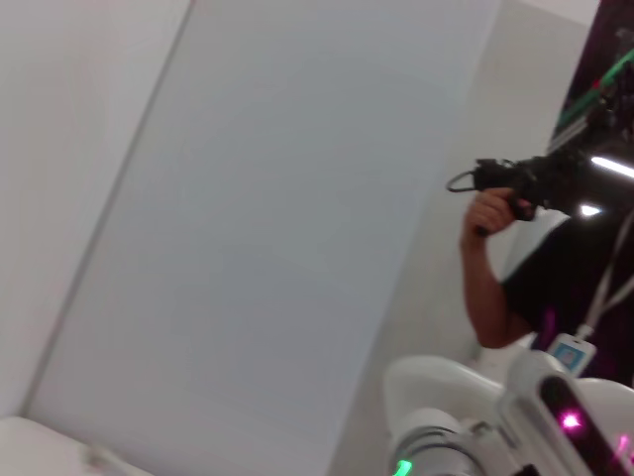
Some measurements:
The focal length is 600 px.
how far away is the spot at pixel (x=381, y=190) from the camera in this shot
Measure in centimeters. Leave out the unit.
79
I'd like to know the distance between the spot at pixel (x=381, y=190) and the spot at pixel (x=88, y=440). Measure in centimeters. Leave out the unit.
48
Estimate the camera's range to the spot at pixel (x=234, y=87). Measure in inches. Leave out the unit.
32
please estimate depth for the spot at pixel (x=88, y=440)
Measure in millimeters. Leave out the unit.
750
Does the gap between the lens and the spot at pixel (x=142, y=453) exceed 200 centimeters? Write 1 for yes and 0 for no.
0
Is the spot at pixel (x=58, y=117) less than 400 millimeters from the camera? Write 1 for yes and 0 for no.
0
